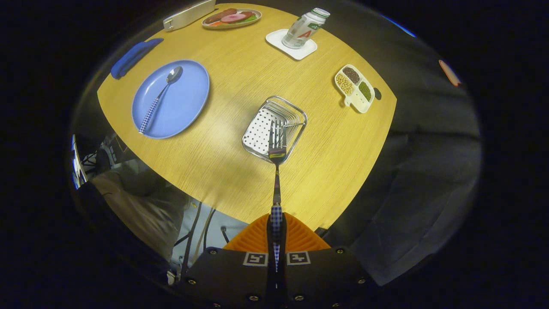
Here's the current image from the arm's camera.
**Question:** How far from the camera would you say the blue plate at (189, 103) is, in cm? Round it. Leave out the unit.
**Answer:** 23

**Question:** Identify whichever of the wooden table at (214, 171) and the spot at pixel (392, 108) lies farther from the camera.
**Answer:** spot at pixel (392, 108)

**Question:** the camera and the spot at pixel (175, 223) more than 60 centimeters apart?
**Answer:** No.

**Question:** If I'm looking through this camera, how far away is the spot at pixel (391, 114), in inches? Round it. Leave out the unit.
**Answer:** 16

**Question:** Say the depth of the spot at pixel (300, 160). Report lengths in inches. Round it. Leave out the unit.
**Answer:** 13

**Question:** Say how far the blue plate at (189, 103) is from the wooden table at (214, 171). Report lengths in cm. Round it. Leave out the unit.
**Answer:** 18

